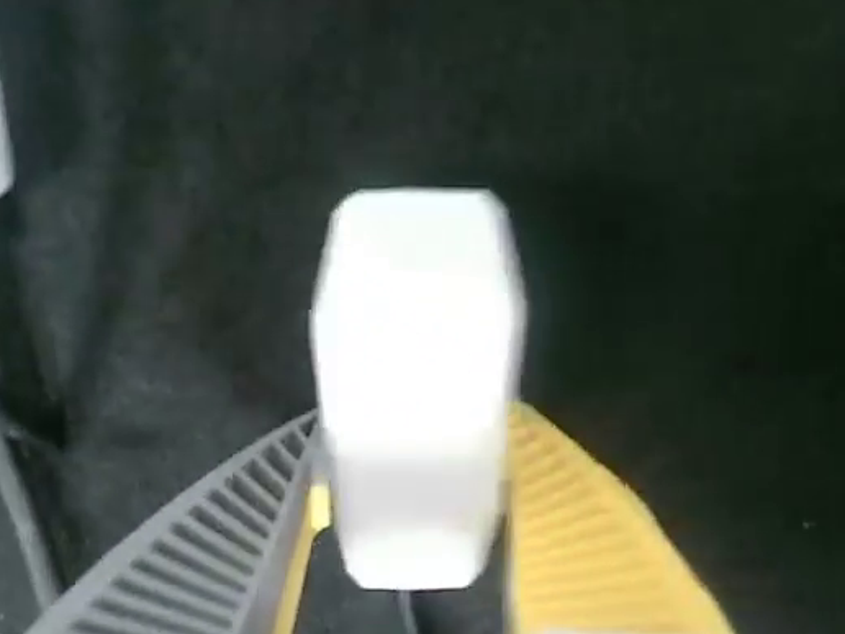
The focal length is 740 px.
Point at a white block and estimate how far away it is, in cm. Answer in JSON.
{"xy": [416, 321], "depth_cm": 8.9}
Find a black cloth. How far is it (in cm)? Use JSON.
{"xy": [682, 105], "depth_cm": 9.9}
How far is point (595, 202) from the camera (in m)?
0.10
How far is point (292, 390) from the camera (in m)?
0.12
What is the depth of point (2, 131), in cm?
10.5
